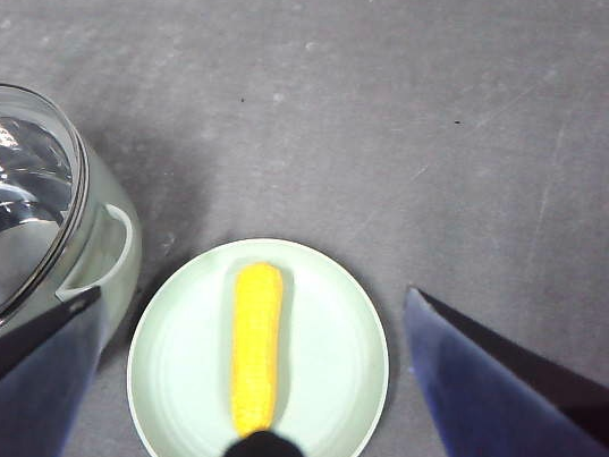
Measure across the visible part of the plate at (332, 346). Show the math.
Actual size ≈ 19.9 cm
Edge pixels: (129, 356), (387, 356)
Size in pixels = 387 - 129 = 258 px
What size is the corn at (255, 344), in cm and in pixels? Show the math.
Actual size ≈ 12.6 cm
Edge pixels: (250, 434), (260, 263)
Size in pixels = √((260 - 250)² + (434 - 263)²) = 171 px
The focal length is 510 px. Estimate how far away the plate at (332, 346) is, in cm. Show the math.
Depth = focal length × actual size / size in pixels = 510 × 19.9 / 258 = 39.3 cm
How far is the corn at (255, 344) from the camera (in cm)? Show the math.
Depth = focal length × actual size / size in pixels = 510 × 12.6 / 171 = 37.6 cm
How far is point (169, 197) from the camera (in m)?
0.510
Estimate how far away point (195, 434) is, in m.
0.387
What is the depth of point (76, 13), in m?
0.691
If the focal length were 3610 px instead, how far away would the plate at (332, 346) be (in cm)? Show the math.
Depth = focal length × actual size / size in pixels = 3610 × 19.9 / 258 = 278.4 cm
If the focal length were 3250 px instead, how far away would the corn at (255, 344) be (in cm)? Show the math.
Depth = focal length × actual size / size in pixels = 3250 × 12.6 / 171 = 239.5 cm
